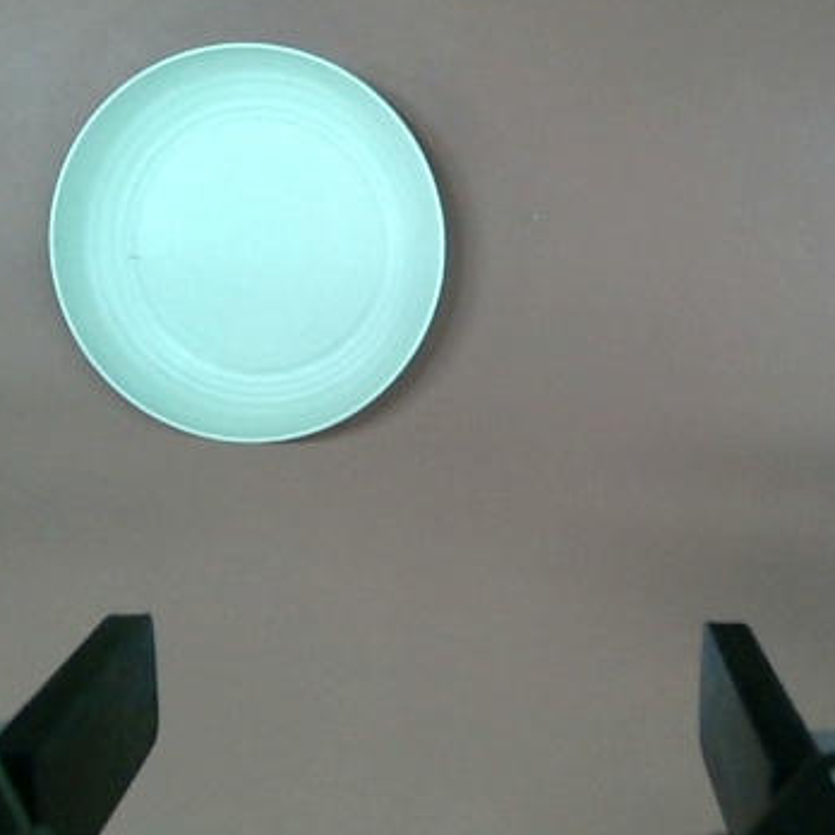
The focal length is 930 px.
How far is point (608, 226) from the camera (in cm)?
54.4
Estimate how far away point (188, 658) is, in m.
0.566
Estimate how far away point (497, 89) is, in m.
0.541
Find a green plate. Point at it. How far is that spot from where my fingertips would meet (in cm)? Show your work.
Where the fingertips would meet: pixel (436, 639), depth ≈ 16.4 cm
Green plate: pixel (248, 214), depth ≈ 54.5 cm
Forward = object depth − fingertip depth = 54.5 − 16.4 = 38.1 cm
Right of the fingertips ≈ -13.6 cm
Down from the fingertips ≈ -11.1 cm
Straight-line distance = √(forward² + right² + down²) = √(38.1² + (-13.6)² + (-11.1)²) = 41.9 cm
